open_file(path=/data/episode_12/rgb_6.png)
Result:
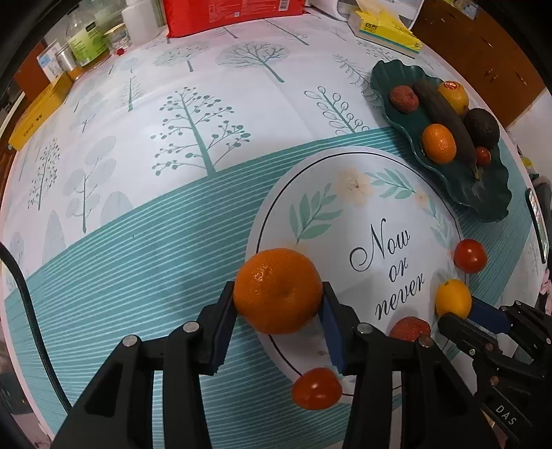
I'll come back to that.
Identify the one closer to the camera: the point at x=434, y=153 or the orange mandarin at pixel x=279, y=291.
The closer one is the orange mandarin at pixel x=279, y=291.
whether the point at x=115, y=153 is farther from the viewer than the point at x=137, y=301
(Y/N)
Y
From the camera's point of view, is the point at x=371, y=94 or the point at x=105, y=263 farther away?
Looks like the point at x=371, y=94.
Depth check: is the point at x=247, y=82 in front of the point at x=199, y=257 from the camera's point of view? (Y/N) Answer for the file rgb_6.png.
N
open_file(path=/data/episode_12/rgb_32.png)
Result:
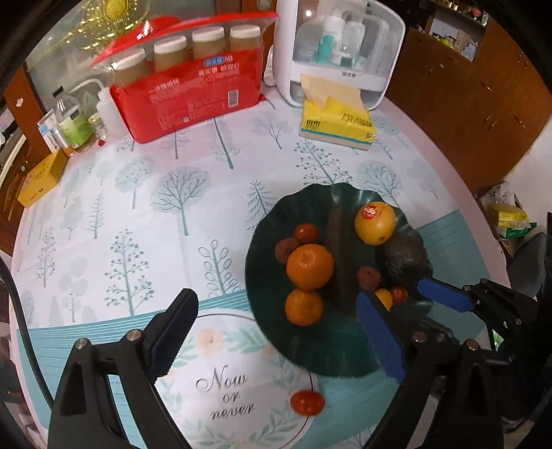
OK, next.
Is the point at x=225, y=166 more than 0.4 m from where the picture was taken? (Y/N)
N
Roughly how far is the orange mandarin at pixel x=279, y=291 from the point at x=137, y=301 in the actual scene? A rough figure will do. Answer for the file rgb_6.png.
Roughly 0.10 m.
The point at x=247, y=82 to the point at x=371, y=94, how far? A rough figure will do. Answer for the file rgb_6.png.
Straight line: 0.14 m.
